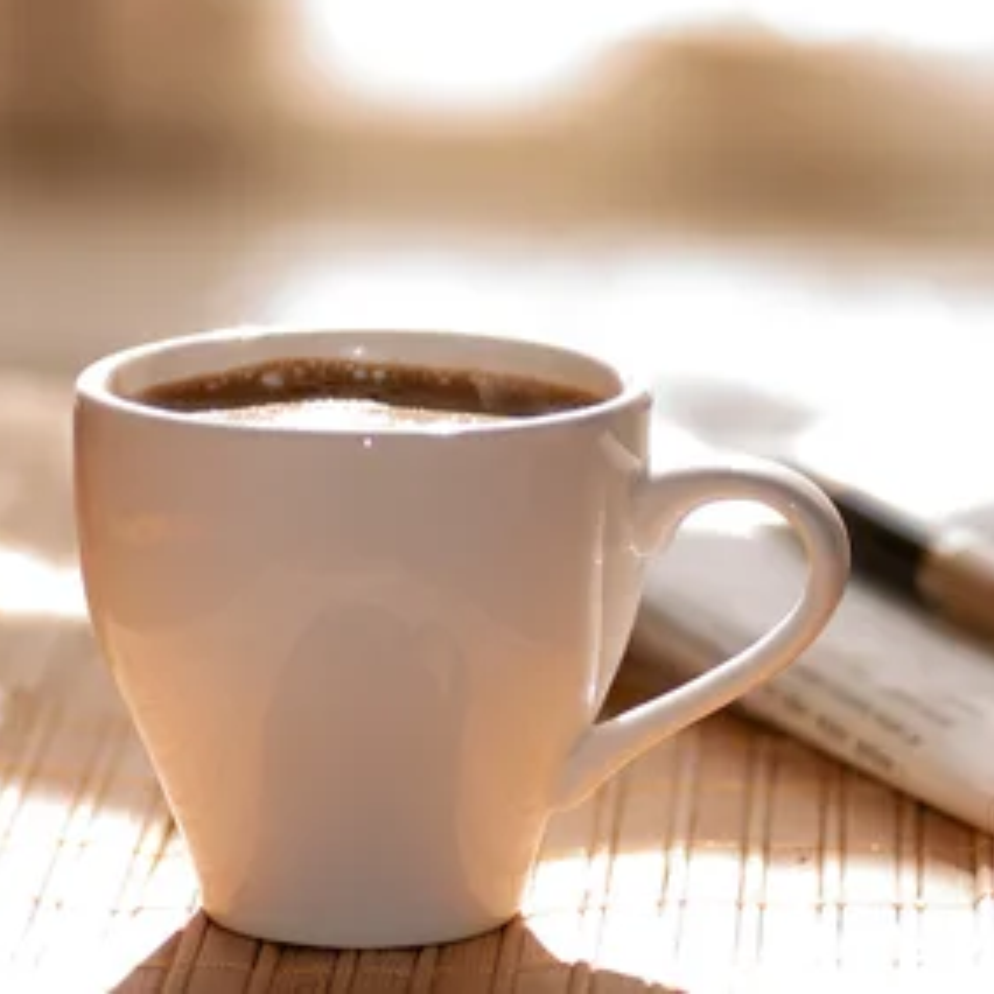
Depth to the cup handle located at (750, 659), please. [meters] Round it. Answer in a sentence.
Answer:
The range from the camera to the cup handle located at (750, 659) is 0.54 meters.
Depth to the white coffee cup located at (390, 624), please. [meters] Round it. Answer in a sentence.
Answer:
The range from the camera to the white coffee cup located at (390, 624) is 0.51 meters.
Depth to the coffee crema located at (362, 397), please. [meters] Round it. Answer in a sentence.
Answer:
The range from the camera to the coffee crema located at (362, 397) is 0.54 meters.
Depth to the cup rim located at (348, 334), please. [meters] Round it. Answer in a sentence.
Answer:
The range from the camera to the cup rim located at (348, 334) is 0.55 meters.
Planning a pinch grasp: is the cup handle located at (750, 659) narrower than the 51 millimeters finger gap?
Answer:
Yes.
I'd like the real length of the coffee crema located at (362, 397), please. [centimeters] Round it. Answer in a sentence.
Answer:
End to end, the coffee crema located at (362, 397) spans about 6 centimeters.
